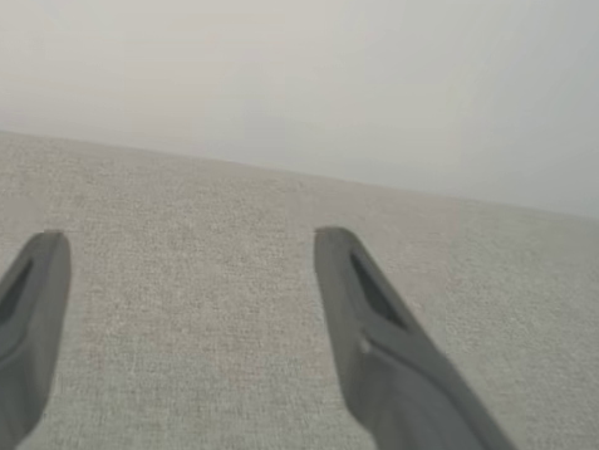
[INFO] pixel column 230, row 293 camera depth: 319mm
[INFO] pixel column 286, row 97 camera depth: 639mm
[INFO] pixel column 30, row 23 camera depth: 537mm
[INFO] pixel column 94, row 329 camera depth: 279mm
